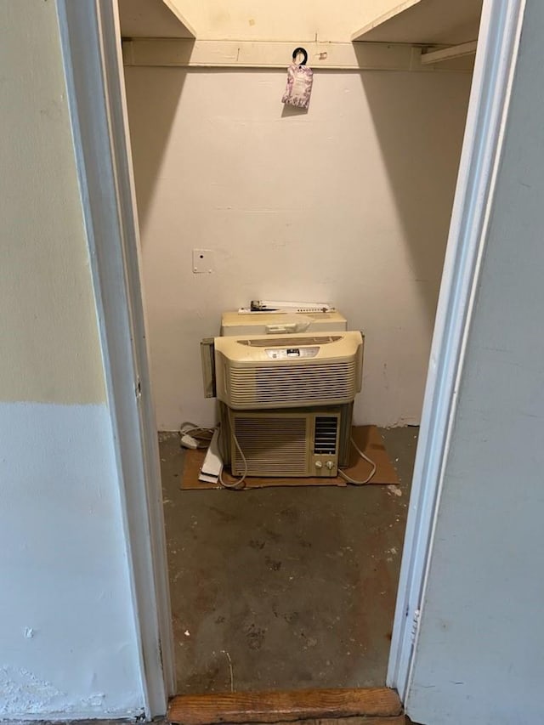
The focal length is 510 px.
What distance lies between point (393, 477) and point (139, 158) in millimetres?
1739

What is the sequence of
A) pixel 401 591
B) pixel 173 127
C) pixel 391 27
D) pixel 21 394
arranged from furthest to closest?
pixel 173 127 > pixel 391 27 > pixel 401 591 > pixel 21 394

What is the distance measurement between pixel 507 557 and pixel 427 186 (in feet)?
5.30

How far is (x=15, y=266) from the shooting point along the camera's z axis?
2.80 feet

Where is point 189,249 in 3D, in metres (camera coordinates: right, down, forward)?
(-0.36, -0.50, 2.24)

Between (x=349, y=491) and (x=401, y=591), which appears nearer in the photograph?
(x=401, y=591)

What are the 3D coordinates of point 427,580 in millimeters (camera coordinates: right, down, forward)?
(347, 487, 1132)

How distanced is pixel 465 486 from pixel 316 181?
1521 millimetres

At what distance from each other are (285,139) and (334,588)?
1.73 m

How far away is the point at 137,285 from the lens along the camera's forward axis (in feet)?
2.96

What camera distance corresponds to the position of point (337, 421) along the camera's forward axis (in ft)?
7.02

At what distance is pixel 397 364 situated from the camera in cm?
250

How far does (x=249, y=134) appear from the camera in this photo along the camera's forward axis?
6.77 ft

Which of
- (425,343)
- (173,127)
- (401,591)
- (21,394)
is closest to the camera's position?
(21,394)

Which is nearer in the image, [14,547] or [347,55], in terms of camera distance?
[14,547]

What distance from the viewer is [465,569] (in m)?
1.11

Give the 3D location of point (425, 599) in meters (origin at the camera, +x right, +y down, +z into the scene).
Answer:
(0.35, 0.54, 1.15)

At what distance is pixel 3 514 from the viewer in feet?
3.44

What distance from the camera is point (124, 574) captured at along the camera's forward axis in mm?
1119

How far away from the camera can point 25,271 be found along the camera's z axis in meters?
0.86

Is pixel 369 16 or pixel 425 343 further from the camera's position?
pixel 425 343

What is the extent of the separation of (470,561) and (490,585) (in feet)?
0.26

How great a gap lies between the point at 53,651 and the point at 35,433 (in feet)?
1.95
